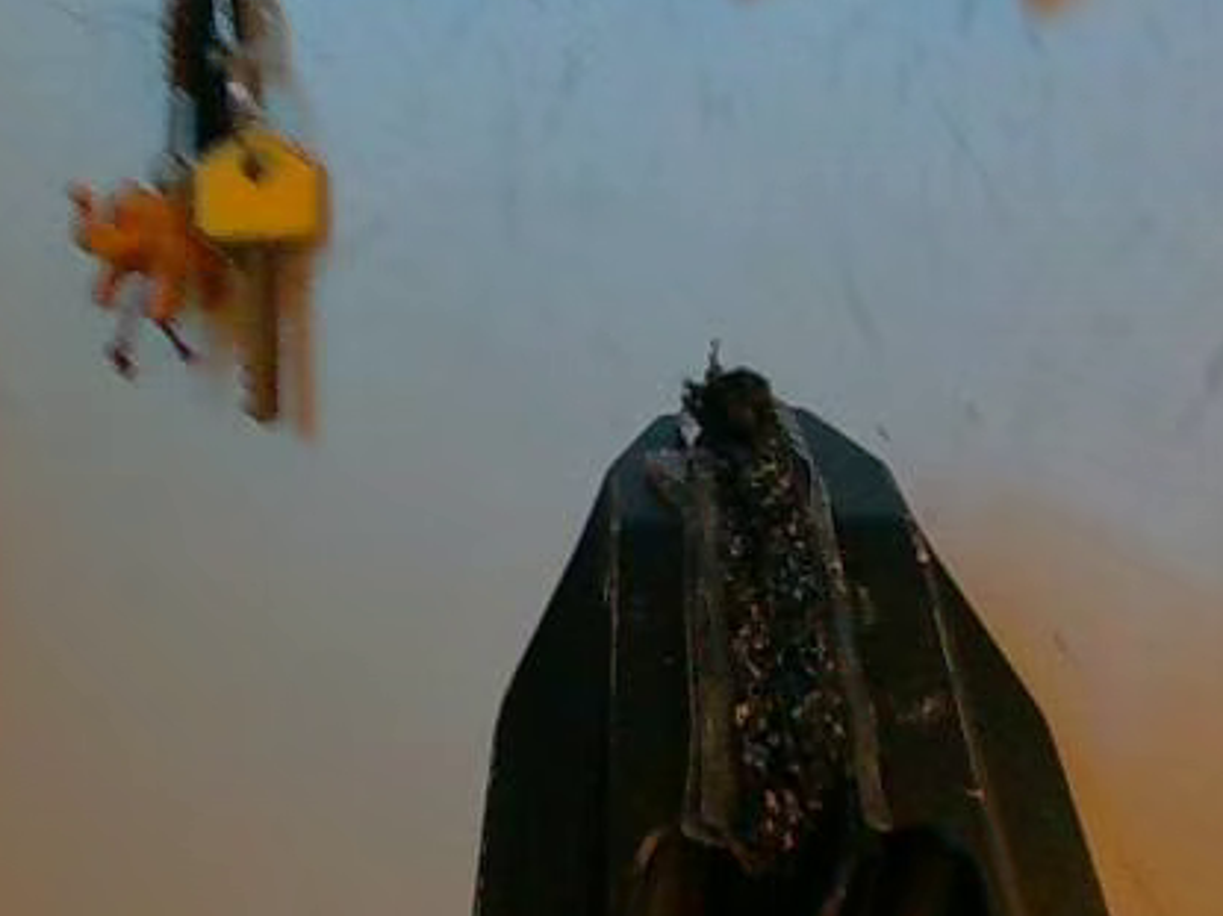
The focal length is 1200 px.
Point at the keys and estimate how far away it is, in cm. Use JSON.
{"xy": [231, 216], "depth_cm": 18.5}
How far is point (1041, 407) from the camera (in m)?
0.149
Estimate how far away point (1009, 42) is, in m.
0.145
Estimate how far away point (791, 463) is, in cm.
9.1
